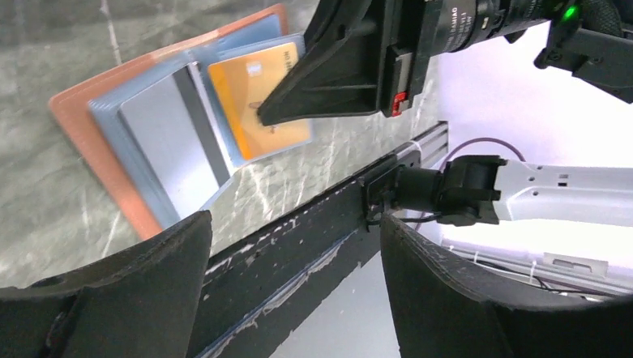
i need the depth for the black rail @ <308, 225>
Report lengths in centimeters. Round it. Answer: Its depth is about 36 cm.
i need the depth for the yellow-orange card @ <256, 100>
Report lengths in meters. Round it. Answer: Roughly 0.24 m.
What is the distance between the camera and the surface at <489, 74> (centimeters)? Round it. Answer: Looks like 66 cm.
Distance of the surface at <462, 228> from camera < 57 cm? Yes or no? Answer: No
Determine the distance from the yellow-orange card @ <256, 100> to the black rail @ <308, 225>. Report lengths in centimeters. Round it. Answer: Roughly 16 cm in a straight line.
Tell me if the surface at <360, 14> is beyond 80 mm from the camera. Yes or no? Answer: Yes
